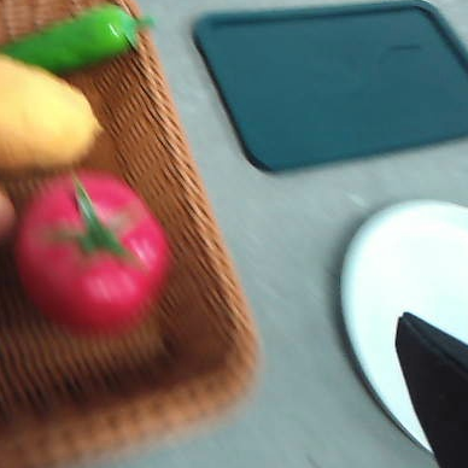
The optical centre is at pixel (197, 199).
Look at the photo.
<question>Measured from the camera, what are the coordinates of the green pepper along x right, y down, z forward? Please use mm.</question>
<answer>(-59, -108, 350)</answer>
